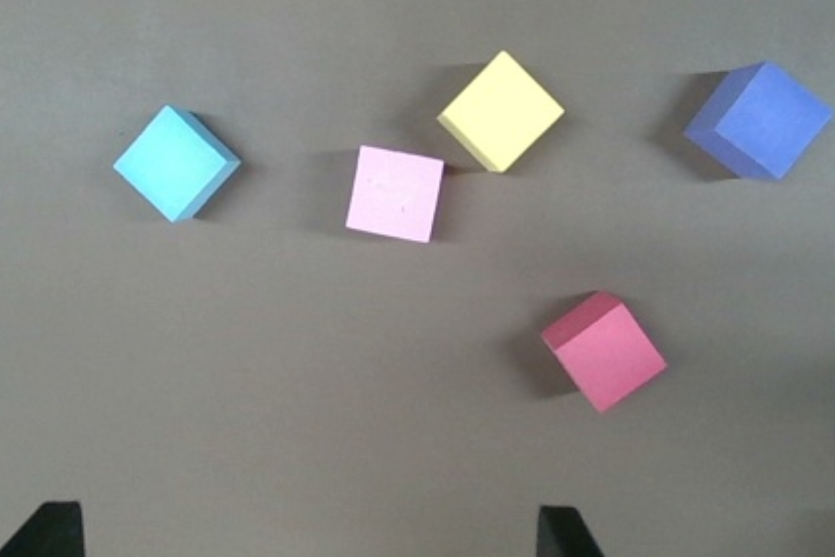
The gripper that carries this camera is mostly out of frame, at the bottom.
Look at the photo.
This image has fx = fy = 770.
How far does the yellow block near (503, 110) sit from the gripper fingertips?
42.5 cm.

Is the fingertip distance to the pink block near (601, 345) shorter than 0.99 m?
Yes.

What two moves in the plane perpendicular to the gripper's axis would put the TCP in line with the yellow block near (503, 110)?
11.1 cm to the right; 13.3 cm up.

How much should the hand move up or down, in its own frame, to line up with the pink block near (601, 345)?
3.5 cm down.

